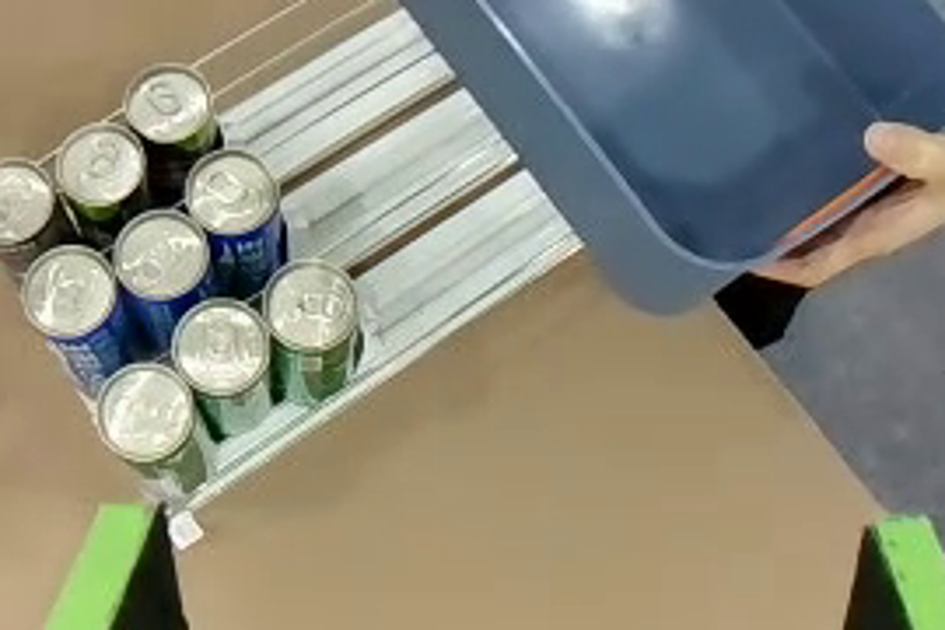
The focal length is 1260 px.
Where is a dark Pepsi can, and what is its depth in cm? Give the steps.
Pixel: (162, 257)
Opposite edges: (149, 216), (178, 321)
Apparent size = sqrt((178 - 149)^2 + (321 - 216)^2) = 109 px
Physical size ≈ 5.9 cm
Distance = focal length * physical size / apparent size = 1260 * 5.9 / 109 = 68.2 cm
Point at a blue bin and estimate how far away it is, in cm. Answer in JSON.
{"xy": [677, 22], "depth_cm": 68.6}
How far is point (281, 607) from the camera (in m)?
0.729
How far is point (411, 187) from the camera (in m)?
0.842
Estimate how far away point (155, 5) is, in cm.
87.9
